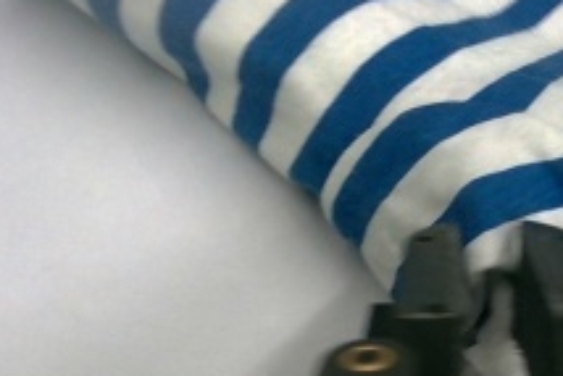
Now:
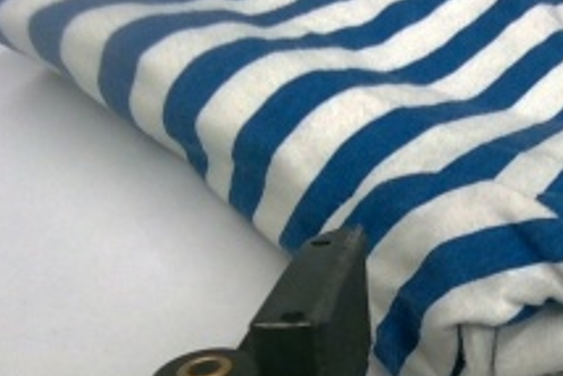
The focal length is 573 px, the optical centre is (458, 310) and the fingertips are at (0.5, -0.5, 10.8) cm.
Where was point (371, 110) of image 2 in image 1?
[390, 29]
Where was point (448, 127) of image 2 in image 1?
[473, 51]
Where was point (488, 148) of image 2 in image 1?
[516, 77]
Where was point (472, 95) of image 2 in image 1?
[495, 12]
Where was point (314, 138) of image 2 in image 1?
[329, 58]
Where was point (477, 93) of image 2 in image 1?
[500, 9]
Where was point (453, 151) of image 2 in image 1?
[481, 79]
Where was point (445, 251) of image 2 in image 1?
[477, 189]
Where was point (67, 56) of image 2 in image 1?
out of view
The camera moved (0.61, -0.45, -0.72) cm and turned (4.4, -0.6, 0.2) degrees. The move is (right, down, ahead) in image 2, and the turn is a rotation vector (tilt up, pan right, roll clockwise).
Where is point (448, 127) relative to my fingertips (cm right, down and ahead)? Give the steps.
Same point in image 1: (473, 51)
Lens distortion: small
With the camera's turn undone = (473, 51) rotated by (-4.4, 0.6, -0.2) degrees = (478, 102)
Disparity in x = 478 - 448 = 30 px
Pixels from centre = 478 - 458 = 20 px
Depth = (focal length * move right - pixels from centre * move ahead) / disparity = (573 * 0.61 - 20 * (-0.72)) / 30 = (349.53 - (-14.4)) / 30 = 363.93 / 30 = 12.1 cm
Right of the camera = (x - centre x) * depth / focal length = (448 - 458) * 12.1 / 573 = -0.2 cm
Down from the camera = (y - centre y) * depth / focal length = (127 - 310) * 12.1 / 573 = -3.9 cm
From the fingertips = (right, down, depth) - fingertips = (-0.2, -3.9, 12.1) - (0.5, -0.5, 10.8) = (-0.7, -3.4, 1.3) cm
Between the fingers? no
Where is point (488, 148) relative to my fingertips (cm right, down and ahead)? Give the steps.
Same point in image 1: (516, 77)
Lens distortion: small
With the camera's turn undone = (516, 77) rotated by (-4.4, 0.6, -0.2) degrees = (520, 126)
Disparity in x = 520 - 488 = 32 px
Pixels from centre = 520 - 458 = 62 px
Depth = (focal length * move right - pixels from centre * move ahead) / disparity = (573 * 0.61 - 62 * (-0.72)) / 32 = (349.53 - (-44.64)) / 32 = 394.17 / 32 = 12.3 cm
Right of the camera = (x - centre x) * depth / focal length = (488 - 458) * 12.3 / 573 = 0.6 cm
Down from the camera = (y - centre y) * depth / focal length = (148 - 310) * 12.3 / 573 = -3.5 cm
From the fingertips = (right, down, depth) - fingertips = (0.6, -3.5, 12.3) - (0.5, -0.5, 10.8) = (0.1, -3.0, 1.5) cm
Between the fingers? no
